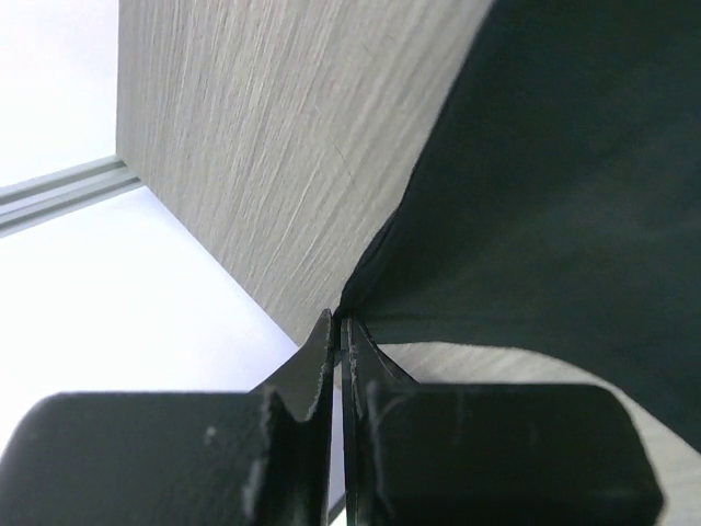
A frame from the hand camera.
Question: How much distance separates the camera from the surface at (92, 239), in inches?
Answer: 16in.

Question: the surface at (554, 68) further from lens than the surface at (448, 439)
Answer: Yep.

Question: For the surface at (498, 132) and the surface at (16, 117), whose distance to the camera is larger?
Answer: The surface at (16, 117).

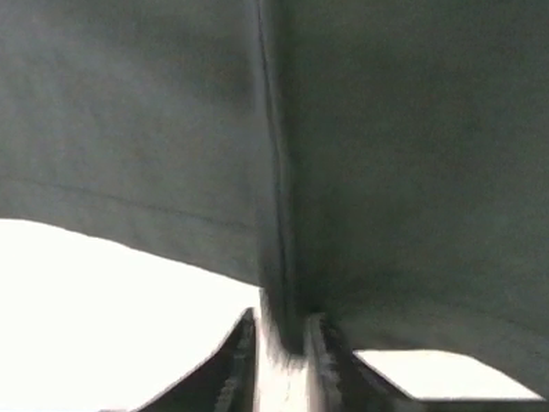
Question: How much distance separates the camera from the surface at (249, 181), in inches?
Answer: 7in.

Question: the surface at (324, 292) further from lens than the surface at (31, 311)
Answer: Nope.

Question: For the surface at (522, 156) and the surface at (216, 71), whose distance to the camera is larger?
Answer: The surface at (216, 71).

